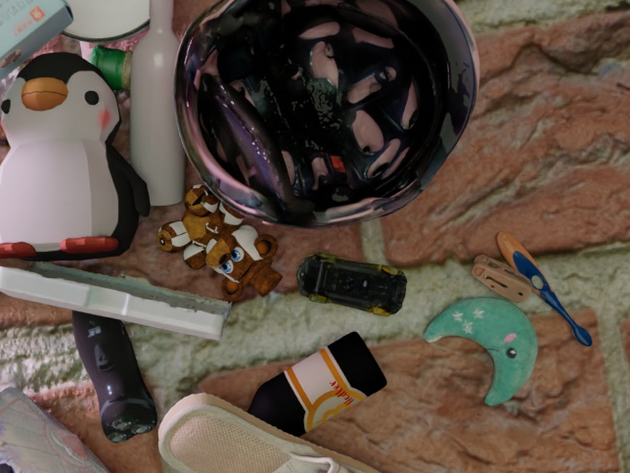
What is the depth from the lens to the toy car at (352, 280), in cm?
84.8
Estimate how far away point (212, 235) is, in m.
0.802
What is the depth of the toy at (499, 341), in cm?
84.4
